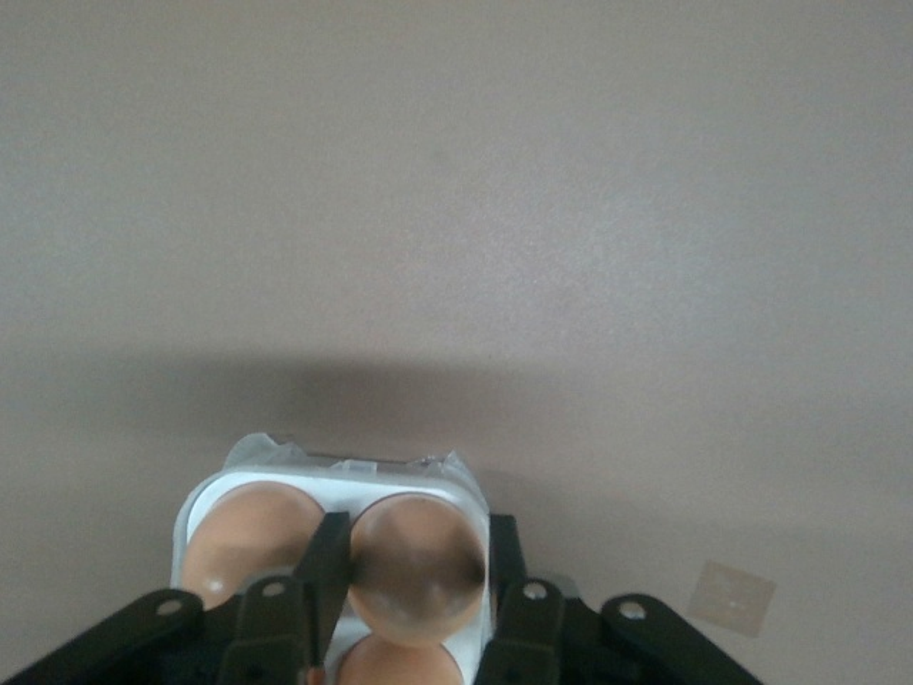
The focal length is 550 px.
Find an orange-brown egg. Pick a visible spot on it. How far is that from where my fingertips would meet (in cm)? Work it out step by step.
Where the fingertips would meet: at (423, 545), depth ≈ 16.4 cm
Orange-brown egg: at (417, 588), depth ≈ 15.0 cm
Ahead = object depth − fingertip depth = 15.0 − 16.4 = -1.4 cm
Right of the fingertips ≈ -0.1 cm
Down from the fingertips ≈ 0.7 cm
Total distance = √(ahead² + right² + down²) = √((-1.4)² + (-0.1)² + 0.7²) = 1.6 cm
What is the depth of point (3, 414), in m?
0.208
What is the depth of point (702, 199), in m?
0.206
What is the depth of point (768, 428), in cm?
20.8
